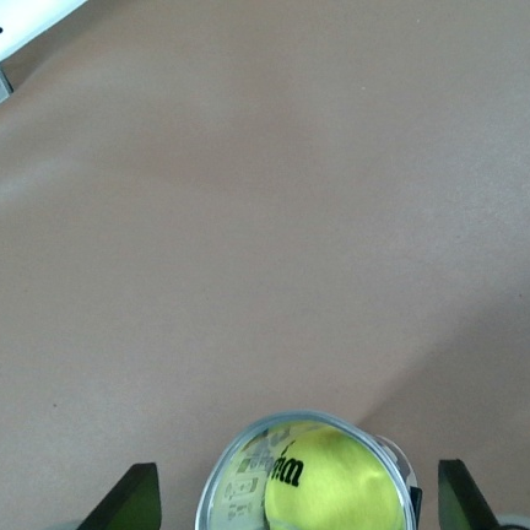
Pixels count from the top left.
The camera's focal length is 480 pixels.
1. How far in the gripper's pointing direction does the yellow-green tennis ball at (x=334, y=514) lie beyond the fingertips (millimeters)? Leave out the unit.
7
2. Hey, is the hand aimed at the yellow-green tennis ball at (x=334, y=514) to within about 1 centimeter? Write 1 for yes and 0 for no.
0
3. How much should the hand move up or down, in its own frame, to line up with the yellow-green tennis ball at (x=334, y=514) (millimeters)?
21 down
